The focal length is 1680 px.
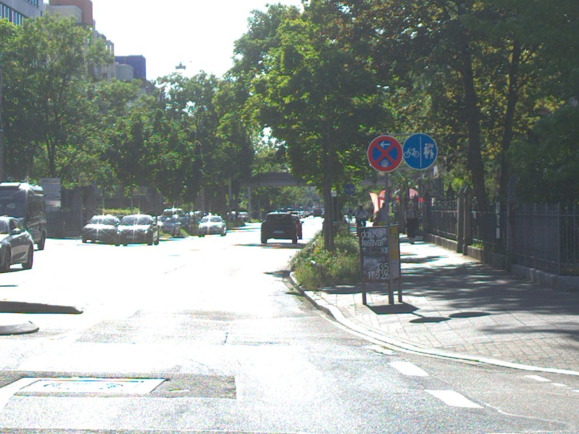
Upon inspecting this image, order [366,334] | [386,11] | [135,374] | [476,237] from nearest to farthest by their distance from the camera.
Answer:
[135,374], [366,334], [386,11], [476,237]

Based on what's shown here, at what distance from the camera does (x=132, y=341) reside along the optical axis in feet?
64.3

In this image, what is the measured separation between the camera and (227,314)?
2548 centimetres

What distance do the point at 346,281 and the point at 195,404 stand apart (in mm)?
21027

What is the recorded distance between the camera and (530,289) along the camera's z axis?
29.0 meters

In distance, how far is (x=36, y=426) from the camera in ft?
38.5

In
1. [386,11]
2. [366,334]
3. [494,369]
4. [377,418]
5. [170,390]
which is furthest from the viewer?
[386,11]

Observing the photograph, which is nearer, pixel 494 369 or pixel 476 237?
pixel 494 369

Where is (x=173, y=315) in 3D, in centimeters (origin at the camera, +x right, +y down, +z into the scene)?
(-174, 146, 2518)

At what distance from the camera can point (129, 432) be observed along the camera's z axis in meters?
11.5

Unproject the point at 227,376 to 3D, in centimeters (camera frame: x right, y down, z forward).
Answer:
(-57, 147, 1554)

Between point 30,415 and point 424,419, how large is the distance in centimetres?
286

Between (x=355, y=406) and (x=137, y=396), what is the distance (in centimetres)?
185

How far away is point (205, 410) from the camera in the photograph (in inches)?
501

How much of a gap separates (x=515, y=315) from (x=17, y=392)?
35.0 ft

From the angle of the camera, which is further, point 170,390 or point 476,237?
point 476,237

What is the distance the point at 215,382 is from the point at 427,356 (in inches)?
149

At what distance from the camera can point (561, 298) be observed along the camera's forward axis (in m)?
25.9

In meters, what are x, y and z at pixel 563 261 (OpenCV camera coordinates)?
(4.83, 0.78, 29.81)

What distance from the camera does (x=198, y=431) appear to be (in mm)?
11605

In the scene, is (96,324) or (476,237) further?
(476,237)

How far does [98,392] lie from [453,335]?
7.65m

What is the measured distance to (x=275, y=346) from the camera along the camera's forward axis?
19.6 m
